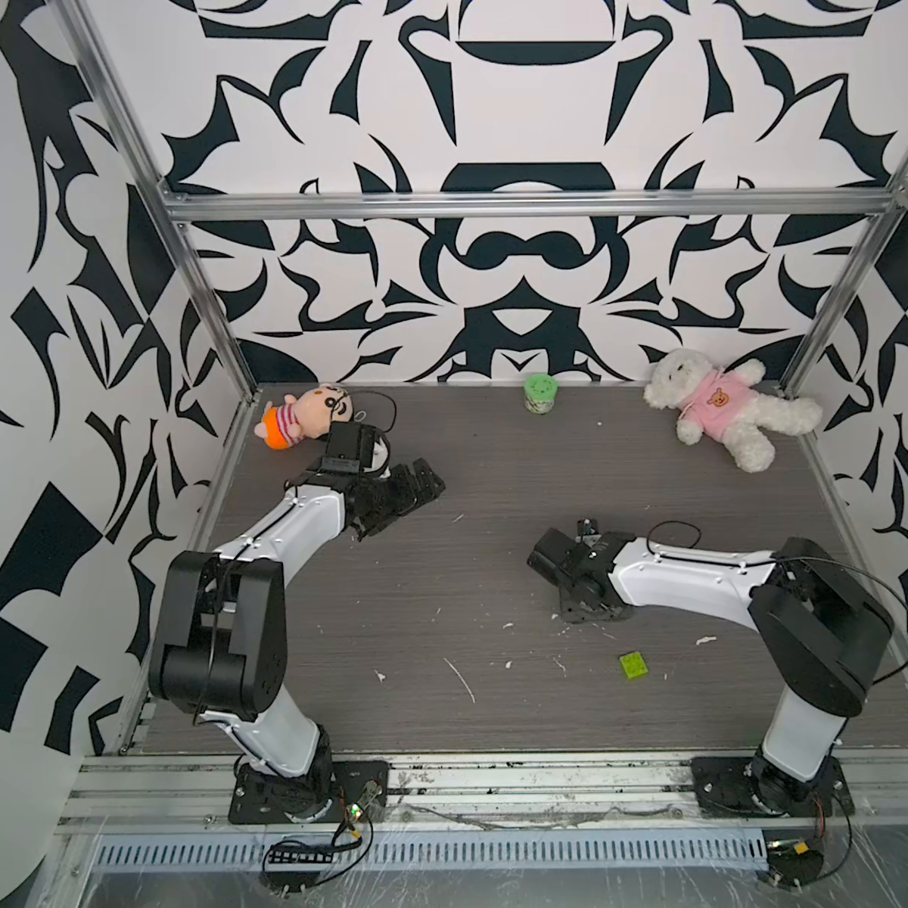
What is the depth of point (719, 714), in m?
0.820
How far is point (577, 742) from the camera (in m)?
0.805
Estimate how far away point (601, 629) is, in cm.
89.6
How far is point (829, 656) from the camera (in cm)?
47.0
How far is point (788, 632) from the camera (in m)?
0.468
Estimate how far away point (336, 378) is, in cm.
126.2
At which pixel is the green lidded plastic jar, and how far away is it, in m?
(540, 388), 1.155 m
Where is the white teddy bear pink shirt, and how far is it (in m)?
(722, 405), 1.087 m
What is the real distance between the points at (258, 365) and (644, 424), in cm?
81.4
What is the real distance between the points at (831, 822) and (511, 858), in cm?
41.3
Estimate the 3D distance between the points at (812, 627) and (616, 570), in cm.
20.4
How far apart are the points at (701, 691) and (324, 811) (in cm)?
54.4
